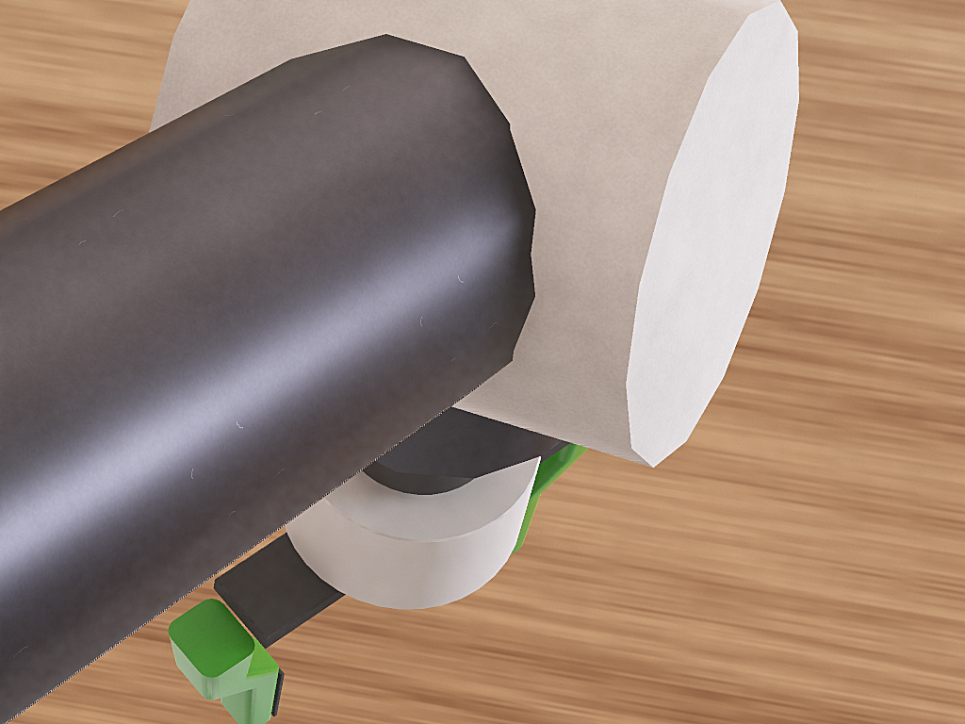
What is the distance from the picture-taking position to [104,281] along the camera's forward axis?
66.1 centimetres

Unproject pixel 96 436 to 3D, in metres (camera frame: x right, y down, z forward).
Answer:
(-0.068, 0.013, 0.638)

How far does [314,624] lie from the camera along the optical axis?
1.596 m

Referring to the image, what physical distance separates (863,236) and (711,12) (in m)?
0.617

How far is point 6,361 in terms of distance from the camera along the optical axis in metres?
0.632

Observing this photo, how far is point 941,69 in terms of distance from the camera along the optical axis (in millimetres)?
1328

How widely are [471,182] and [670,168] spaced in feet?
0.137

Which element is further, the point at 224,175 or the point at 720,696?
the point at 720,696

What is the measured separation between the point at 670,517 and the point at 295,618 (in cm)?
58.9

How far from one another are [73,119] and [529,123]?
2.290ft

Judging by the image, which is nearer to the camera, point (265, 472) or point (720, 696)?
point (265, 472)

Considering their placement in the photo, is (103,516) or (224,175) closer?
(103,516)

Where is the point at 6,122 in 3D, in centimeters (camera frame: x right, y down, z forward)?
(-18.9, -9.5, 144.8)

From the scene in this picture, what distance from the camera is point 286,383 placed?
68.3cm

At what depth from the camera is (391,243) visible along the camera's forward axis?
0.720 metres

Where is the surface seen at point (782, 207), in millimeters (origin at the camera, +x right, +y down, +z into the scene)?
(114, -59, 1387)

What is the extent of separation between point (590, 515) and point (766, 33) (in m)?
0.732

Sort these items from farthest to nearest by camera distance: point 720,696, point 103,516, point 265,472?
point 720,696 → point 265,472 → point 103,516

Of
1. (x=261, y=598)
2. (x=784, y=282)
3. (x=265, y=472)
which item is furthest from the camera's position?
(x=784, y=282)

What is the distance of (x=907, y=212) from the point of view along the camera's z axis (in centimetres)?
137.5

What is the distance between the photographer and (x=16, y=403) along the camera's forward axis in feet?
2.056

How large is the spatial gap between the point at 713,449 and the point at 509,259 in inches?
28.67

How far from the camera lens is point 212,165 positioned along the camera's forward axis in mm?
707
